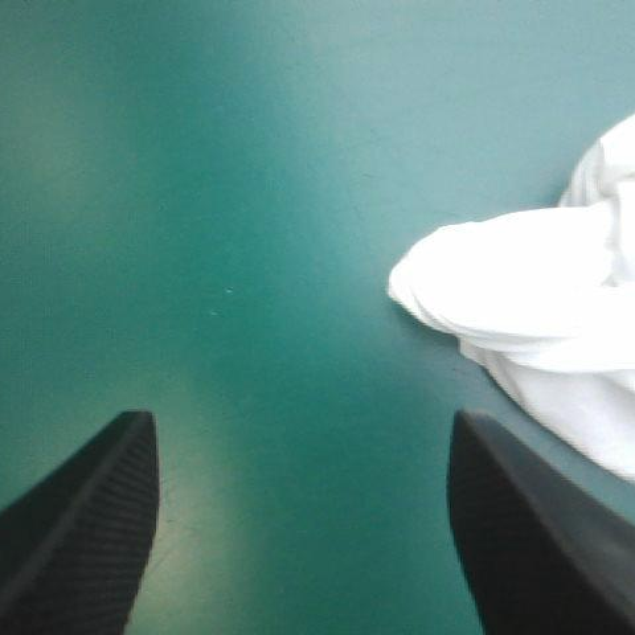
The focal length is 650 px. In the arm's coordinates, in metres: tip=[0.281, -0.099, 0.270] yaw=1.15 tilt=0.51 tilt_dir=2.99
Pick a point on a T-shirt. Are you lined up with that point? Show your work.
T-shirt: pixel (584, 345)
Where the gripper would land: (367, 399)
Error right in the image ≈ 0.091 m
Error up in the image ≈ 0.022 m
Image right, in the arm's axes = (cos(yaw), sin(yaw)) = (cos(1.15), sin(1.15)) = (0.408, 0.913)
Image up, in the arm's axes = (-sin(yaw), cos(yaw)) = (-0.913, 0.408)
Move = error right * image right + error up * image up = 0.091 * (0.408, 0.913) + 0.022 * (-0.913, 0.408) = (0.017, 0.092) m
Target = tip + move = (0.281, -0.099) + (0.017, 0.092) = (0.298, -0.007) m
Length of the move = sqrt(0.017^2 + 0.092^2) = 0.094 m
Lined up (within 0.02 m)? 0.094 >= 0.02, so no
